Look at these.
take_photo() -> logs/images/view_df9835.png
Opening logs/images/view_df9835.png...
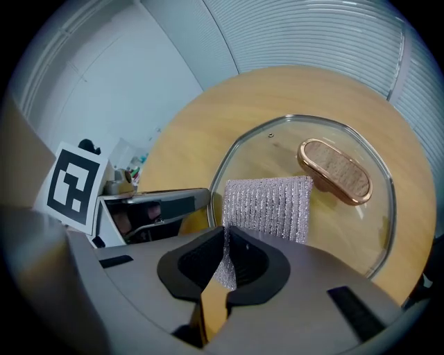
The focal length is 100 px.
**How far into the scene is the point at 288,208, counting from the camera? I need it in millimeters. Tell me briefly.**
The camera is 99 mm from the point at 288,208.

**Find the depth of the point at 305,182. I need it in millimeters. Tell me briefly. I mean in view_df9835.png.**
Close to 96 mm.

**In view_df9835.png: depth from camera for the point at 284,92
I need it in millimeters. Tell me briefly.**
232 mm, roughly.

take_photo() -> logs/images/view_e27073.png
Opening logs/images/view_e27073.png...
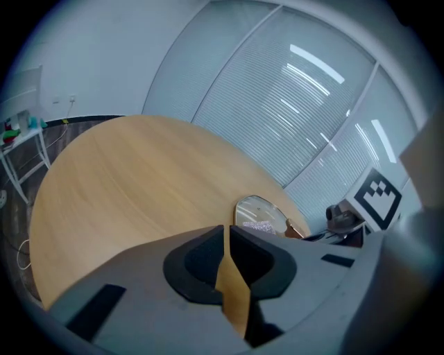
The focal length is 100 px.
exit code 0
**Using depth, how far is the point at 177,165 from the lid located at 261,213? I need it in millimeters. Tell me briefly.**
About 275 mm apart.

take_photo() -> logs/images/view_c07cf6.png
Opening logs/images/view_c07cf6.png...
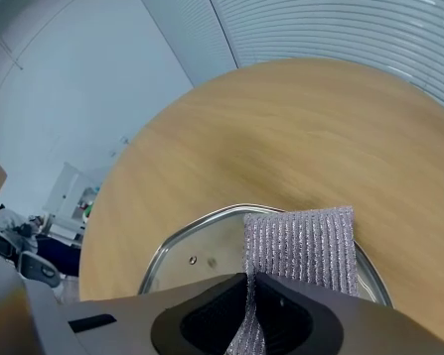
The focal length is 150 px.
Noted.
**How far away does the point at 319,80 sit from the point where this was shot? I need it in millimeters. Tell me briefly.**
Its depth is about 289 mm.

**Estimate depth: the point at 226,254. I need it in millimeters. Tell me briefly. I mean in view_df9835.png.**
I'd say 104 mm.

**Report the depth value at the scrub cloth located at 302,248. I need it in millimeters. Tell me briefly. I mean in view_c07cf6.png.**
About 91 mm from the camera.

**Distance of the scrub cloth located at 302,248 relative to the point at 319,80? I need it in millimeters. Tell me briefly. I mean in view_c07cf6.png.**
Somewhere around 389 mm.

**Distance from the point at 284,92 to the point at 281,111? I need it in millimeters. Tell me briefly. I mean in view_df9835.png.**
Looks like 109 mm.

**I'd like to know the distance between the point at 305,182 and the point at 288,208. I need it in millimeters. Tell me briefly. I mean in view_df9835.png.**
My estimate is 33 mm.

